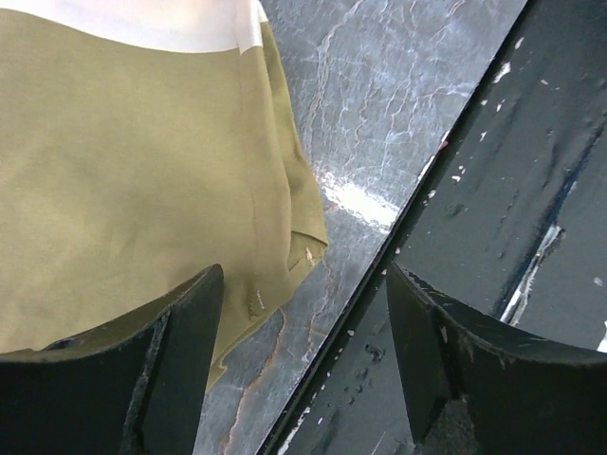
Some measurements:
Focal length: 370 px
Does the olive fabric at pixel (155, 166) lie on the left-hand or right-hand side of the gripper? Left
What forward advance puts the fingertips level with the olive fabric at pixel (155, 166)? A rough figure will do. Approximately 4 cm
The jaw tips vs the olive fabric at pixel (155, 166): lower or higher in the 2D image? Lower
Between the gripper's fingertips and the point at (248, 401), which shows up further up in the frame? The gripper's fingertips
